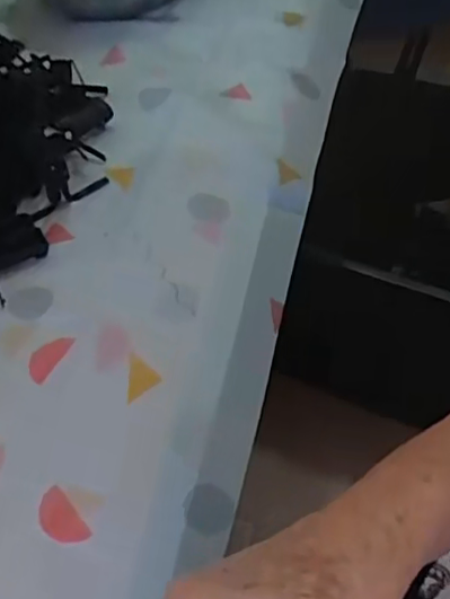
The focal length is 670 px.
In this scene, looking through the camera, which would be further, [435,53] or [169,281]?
[435,53]

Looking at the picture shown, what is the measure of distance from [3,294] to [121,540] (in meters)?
0.21

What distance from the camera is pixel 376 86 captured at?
1.07m

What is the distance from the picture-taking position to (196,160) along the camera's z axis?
53.0 cm

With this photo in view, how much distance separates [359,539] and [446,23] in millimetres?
1064

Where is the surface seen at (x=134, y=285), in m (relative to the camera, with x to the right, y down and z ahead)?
(-0.064, -0.009, 0.469)

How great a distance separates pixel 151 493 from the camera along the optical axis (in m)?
0.37

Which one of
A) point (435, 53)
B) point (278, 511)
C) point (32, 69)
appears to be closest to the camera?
point (32, 69)

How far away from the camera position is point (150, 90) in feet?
1.95

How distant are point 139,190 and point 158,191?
0.02 metres

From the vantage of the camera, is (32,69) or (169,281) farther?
(32,69)

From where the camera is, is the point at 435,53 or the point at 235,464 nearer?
the point at 235,464

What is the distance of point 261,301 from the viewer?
1.519ft

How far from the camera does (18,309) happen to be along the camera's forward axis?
0.46m

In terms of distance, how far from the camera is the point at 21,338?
0.45m

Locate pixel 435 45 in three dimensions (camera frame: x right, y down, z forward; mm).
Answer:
(345, -415, 1150)

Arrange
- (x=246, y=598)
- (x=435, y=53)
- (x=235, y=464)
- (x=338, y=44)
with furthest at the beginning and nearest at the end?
1. (x=435, y=53)
2. (x=338, y=44)
3. (x=235, y=464)
4. (x=246, y=598)

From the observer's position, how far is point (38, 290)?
1.558 feet

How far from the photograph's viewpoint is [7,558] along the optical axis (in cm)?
34.7

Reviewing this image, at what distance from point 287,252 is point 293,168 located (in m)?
0.09

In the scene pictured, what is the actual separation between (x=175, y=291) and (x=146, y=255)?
0.139 ft

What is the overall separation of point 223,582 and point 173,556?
12.6cm

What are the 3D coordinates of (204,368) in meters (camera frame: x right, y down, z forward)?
(-0.013, 0.044, 0.423)
